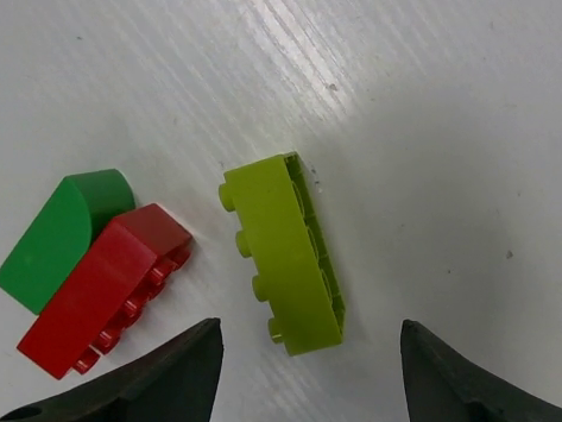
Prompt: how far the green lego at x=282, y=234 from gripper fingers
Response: 1.2 inches.

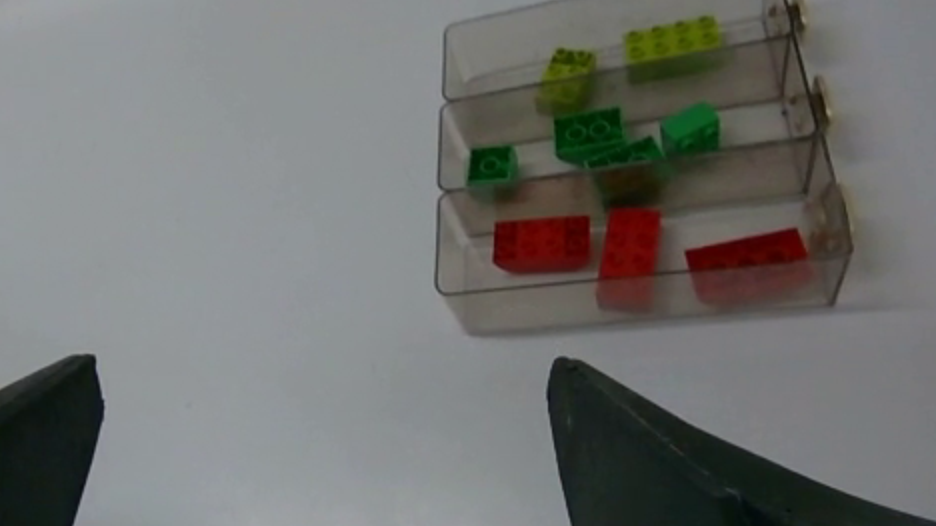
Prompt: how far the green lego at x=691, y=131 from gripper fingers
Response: 17.0 inches.

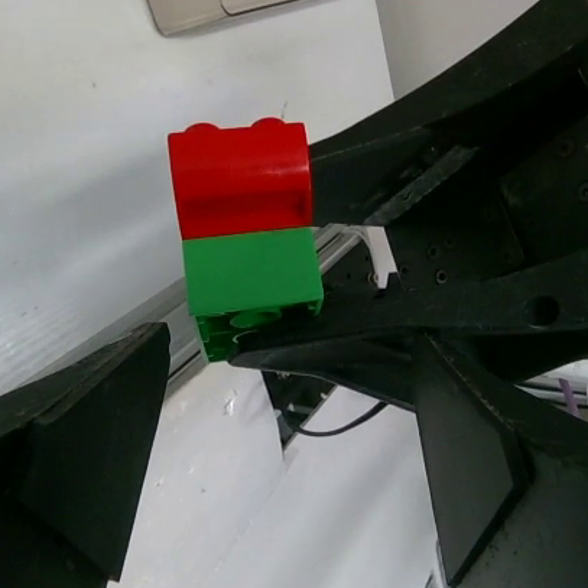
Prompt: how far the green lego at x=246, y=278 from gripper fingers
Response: 0.9 inches.

